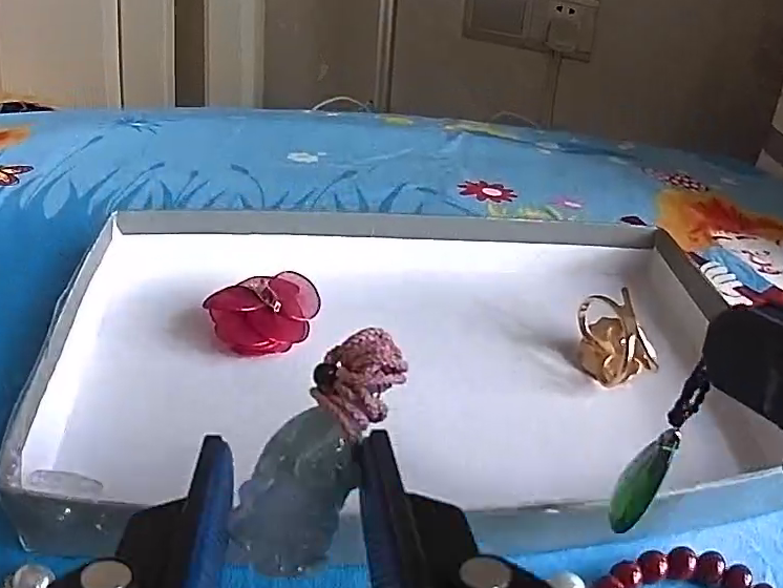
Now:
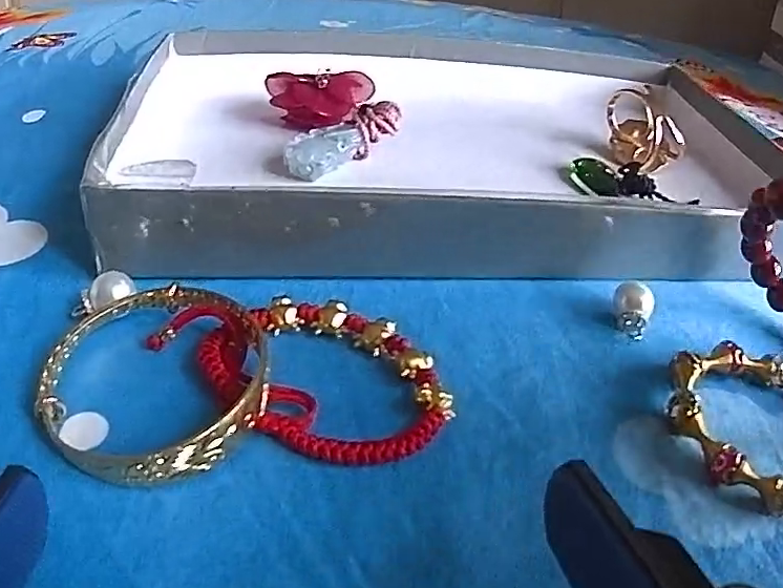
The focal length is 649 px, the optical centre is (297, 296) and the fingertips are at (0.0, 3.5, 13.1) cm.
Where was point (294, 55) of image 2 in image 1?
[242, 238]
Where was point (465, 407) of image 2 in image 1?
out of view
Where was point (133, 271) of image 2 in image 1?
[59, 551]
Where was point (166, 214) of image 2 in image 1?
[81, 512]
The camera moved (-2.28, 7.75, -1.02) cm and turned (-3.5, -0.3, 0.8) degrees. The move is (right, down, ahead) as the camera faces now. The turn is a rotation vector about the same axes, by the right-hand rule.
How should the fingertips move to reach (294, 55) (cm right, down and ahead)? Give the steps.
In image 1: (242, 238)
Lens distortion: too large to triangulate
Depth ≈ 32.2 cm
Right of the camera ≈ -0.2 cm
Down from the camera ≈ -12.6 cm
From the fingertips = (right, down, depth) - fingertips = (-0.2, -12.6, 32.2) - (0.0, 3.5, 13.1) = (-0.2, -16.1, 19.1) cm
Between the fingers? no
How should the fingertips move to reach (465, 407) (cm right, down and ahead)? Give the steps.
In image 1: out of view, so can't triangulate
Depth ≈ 16.2 cm
Right of the camera ≈ 4.3 cm
Down from the camera ≈ 2.9 cm
From the fingertips = (right, down, depth) - fingertips = (4.3, 2.9, 16.2) - (0.0, 3.5, 13.1) = (4.3, -0.6, 3.1) cm
Between the fingers? no
